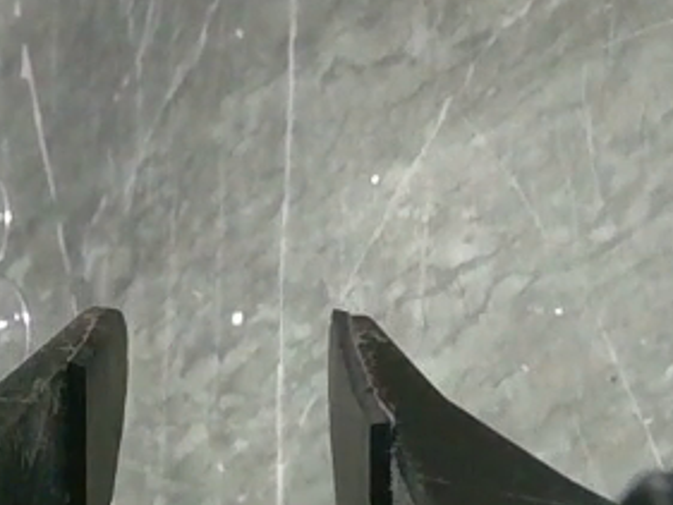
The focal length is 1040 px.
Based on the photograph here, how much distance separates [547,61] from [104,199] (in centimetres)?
26.1

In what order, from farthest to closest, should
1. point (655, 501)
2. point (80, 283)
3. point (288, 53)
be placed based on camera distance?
point (80, 283)
point (288, 53)
point (655, 501)

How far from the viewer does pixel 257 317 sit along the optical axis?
0.47 m

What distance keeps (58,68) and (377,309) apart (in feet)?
0.86

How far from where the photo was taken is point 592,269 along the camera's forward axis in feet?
1.19

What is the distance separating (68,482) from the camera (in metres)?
0.10

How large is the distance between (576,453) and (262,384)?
0.15 m

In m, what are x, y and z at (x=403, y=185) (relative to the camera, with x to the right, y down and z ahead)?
(0.026, -0.027, 0.415)

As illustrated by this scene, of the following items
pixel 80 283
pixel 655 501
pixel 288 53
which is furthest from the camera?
pixel 80 283

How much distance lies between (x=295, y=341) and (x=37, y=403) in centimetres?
35.3

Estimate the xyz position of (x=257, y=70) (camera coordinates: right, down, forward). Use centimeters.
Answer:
(-3.7, -8.3, 46.9)

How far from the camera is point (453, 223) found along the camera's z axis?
1.312 feet

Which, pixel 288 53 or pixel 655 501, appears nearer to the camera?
pixel 655 501

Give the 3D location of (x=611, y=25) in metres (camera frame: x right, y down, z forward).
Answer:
(0.094, -0.078, 0.359)

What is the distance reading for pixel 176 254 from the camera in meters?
0.50

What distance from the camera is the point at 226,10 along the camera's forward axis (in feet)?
1.59

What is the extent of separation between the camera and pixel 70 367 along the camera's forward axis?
109mm

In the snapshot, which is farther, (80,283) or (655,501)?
(80,283)

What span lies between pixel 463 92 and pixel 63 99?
26.4 cm

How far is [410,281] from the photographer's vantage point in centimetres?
41.2

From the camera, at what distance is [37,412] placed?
9.6 cm

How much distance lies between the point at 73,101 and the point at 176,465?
208mm
